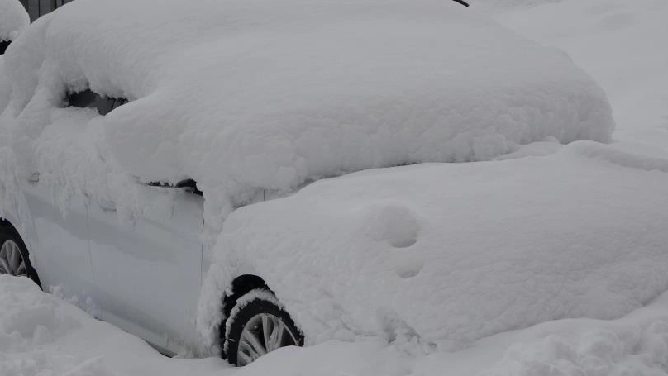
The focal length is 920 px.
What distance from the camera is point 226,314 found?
12.6 feet

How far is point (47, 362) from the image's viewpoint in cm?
335

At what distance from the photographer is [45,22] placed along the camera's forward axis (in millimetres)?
5557

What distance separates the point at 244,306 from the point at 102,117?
1.65 metres

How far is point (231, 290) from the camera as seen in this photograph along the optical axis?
377 cm

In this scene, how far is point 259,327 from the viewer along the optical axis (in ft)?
12.1

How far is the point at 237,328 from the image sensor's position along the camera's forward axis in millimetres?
3758

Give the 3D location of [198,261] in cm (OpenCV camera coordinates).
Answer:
(-59, 32, 399)

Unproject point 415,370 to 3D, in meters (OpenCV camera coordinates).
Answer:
(0.26, 0.58, 2.94)

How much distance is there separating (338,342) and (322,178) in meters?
0.88

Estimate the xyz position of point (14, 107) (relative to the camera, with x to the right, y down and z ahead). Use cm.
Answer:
(-198, -50, 567)

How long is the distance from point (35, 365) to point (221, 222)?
3.13ft

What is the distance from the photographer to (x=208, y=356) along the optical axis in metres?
3.95

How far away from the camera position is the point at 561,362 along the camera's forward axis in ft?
8.95

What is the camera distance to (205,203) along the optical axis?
3907 millimetres
